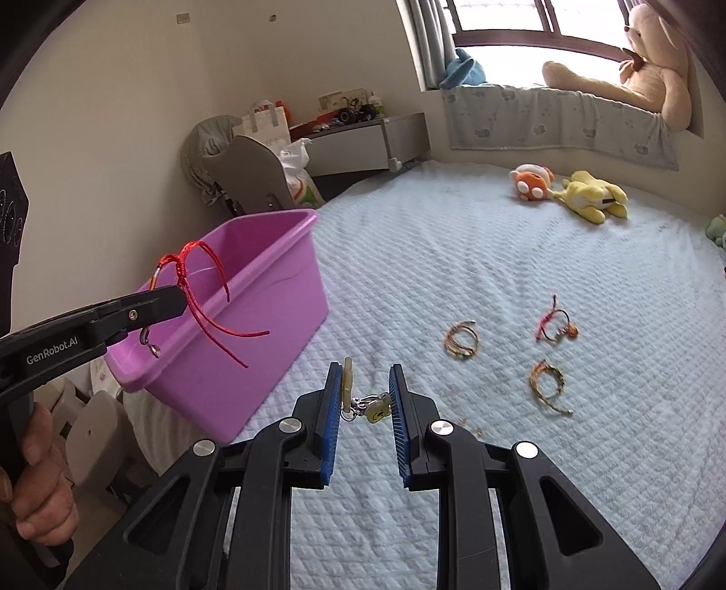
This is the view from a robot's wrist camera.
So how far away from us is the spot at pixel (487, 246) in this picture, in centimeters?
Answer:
55.9
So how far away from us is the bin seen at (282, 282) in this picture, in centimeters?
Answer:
36.1
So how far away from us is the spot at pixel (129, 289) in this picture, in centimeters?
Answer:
102.6
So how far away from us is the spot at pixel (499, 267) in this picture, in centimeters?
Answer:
49.7
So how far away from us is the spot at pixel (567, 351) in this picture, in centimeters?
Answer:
32.0
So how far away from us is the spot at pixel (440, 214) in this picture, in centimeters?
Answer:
73.0
